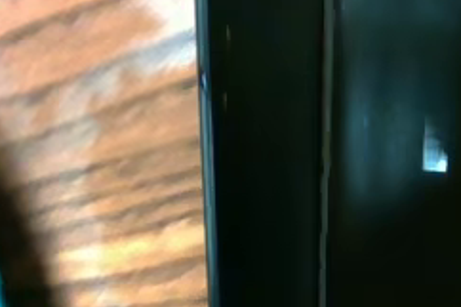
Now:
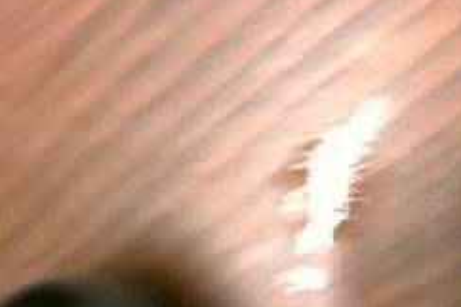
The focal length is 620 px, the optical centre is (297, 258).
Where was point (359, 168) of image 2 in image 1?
out of view
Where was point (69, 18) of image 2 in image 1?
out of view
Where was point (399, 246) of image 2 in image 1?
out of view
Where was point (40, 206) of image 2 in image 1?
out of view
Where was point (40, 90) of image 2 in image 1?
out of view
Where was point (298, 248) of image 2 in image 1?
out of view
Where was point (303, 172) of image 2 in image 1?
out of view
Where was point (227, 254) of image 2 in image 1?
out of view
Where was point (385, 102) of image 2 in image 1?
out of view
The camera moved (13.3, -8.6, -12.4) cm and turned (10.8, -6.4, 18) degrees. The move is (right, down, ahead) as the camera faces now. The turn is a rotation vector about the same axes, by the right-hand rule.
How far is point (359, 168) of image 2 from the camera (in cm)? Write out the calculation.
Same point in image 1: out of view, so can't triangulate
Depth by eye ≈ 18.4 cm
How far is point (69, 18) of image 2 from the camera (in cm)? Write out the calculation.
Same point in image 1: out of view, so can't triangulate
Depth by eye ≈ 19.3 cm
